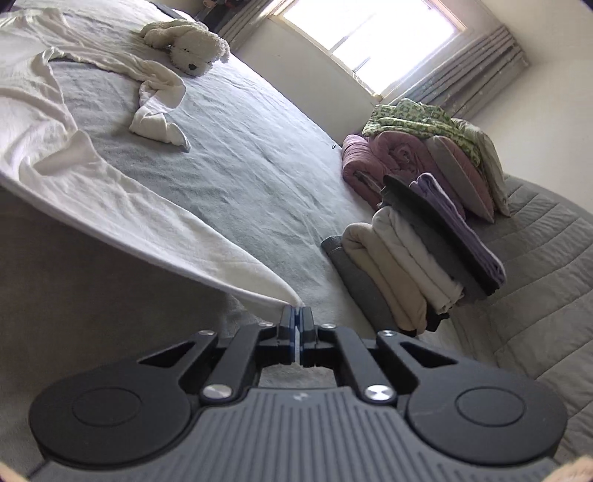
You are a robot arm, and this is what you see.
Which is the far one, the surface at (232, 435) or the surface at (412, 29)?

the surface at (412, 29)

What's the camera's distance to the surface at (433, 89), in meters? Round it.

roughly 1.9 meters

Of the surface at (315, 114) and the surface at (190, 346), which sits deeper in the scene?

the surface at (315, 114)

